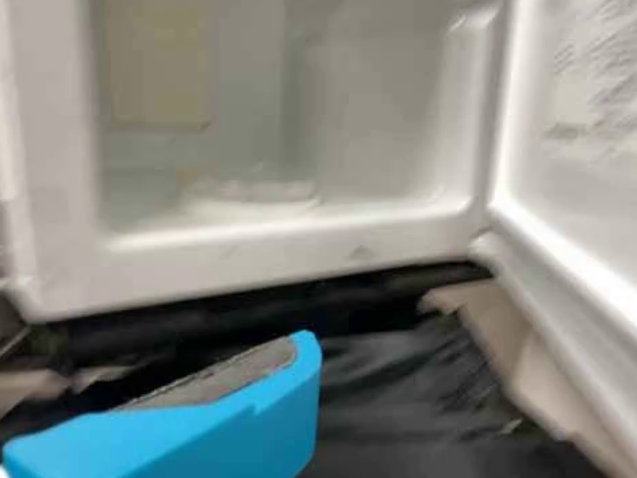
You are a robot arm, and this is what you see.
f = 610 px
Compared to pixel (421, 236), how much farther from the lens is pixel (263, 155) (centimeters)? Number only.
14.1
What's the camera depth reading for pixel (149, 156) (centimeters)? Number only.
52.6
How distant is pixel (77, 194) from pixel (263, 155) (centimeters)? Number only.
27.5
